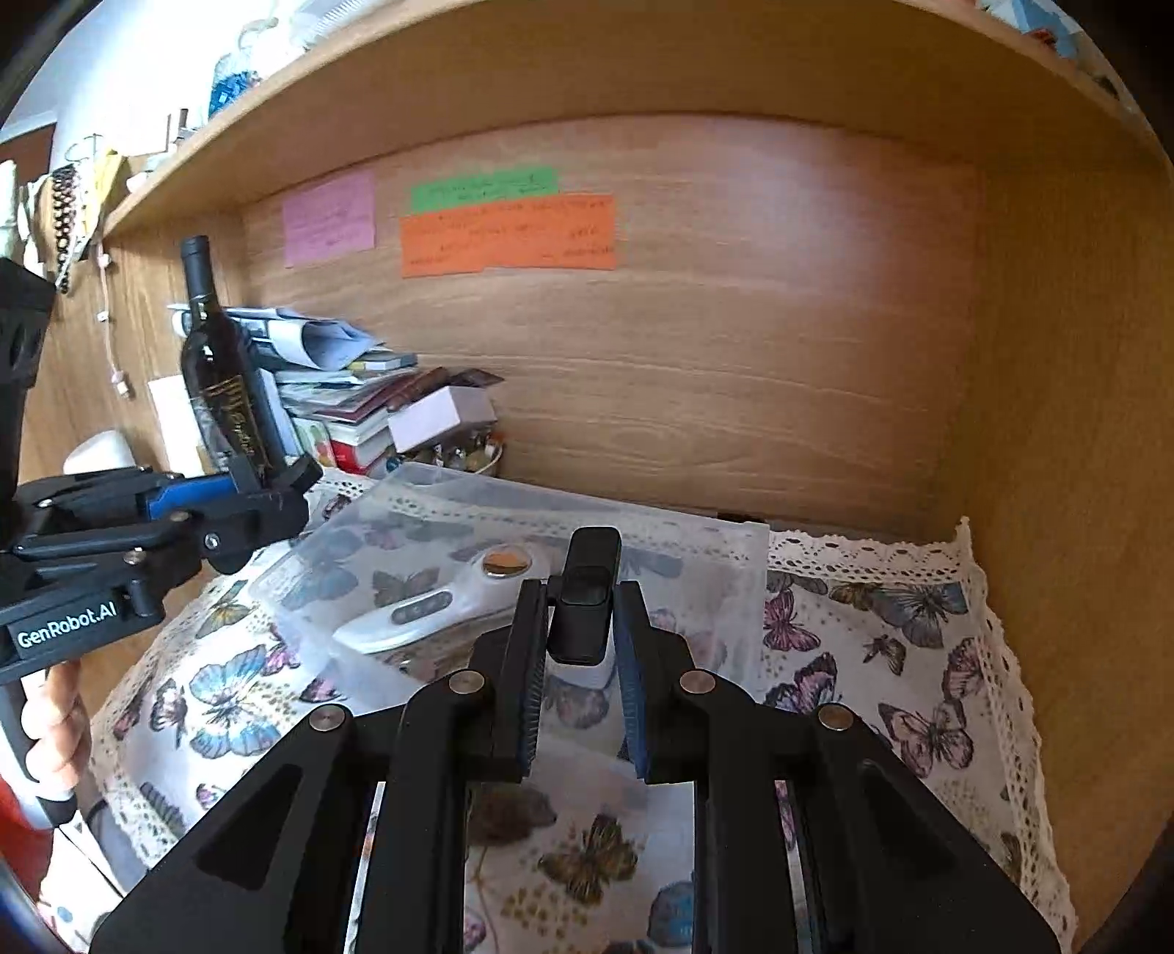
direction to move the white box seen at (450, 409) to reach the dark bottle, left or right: left
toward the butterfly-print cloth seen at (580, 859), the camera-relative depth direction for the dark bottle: closer
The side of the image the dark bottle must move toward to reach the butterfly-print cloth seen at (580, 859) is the right.
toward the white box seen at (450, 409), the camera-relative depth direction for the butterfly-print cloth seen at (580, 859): farther
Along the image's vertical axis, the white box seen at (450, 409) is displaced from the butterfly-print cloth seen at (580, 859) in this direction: up.
